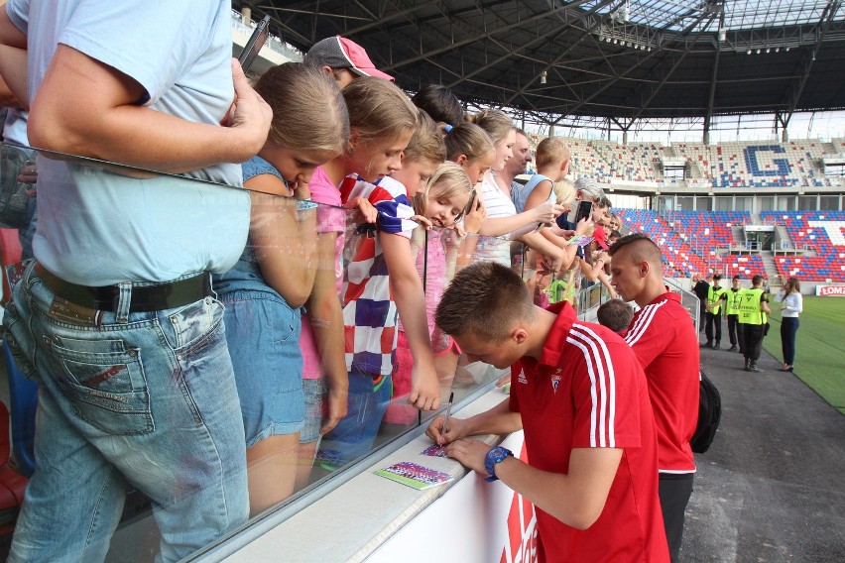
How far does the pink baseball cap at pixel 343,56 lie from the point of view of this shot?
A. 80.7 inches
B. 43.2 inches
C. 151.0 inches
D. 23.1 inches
A
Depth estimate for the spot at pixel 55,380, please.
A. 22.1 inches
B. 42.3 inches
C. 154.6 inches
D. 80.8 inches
B
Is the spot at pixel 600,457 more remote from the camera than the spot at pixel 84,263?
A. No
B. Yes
B
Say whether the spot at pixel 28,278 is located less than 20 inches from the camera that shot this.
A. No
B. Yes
A
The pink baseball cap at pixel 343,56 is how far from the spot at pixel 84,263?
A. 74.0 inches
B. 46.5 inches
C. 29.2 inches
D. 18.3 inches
B
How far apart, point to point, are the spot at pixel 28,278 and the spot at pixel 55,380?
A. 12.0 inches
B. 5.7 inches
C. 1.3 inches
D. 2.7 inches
B
